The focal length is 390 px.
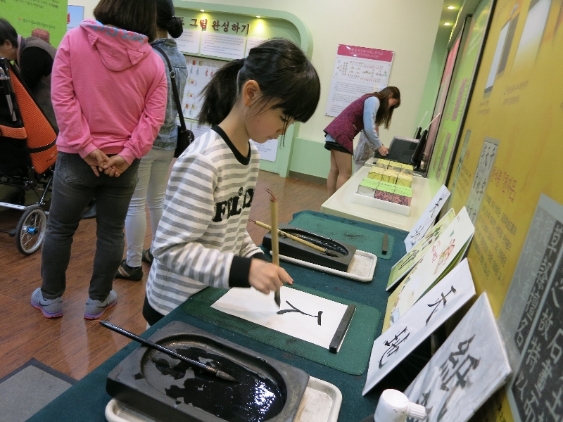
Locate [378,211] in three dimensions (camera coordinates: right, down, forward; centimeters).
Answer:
(42, 0, 168)

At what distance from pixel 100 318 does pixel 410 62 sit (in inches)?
169

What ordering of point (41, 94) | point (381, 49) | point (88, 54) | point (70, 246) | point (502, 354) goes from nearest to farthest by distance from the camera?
point (502, 354)
point (88, 54)
point (70, 246)
point (41, 94)
point (381, 49)

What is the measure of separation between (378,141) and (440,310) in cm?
281

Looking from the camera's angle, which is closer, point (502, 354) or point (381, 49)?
point (502, 354)

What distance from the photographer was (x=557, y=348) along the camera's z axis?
15.0 inches

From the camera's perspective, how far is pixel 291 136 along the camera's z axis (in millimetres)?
5004

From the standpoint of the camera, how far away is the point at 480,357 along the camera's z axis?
1.61 ft

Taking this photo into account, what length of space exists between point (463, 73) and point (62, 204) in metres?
1.96

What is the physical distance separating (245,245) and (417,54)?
428cm

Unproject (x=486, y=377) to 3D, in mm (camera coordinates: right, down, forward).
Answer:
(242, 197, 456)

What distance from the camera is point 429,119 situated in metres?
4.89

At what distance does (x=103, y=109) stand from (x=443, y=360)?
1303 millimetres

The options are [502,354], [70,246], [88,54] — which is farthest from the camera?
[70,246]

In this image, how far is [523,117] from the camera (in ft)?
2.30

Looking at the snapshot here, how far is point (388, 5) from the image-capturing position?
177 inches

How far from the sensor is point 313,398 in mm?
583

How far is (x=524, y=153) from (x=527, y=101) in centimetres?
12

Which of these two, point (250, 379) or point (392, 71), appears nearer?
point (250, 379)

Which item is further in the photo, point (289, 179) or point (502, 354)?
point (289, 179)

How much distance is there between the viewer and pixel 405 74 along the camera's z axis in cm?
459

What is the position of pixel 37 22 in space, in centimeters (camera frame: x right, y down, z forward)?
(-169, -131, 268)

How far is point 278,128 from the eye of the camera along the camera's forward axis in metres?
0.85
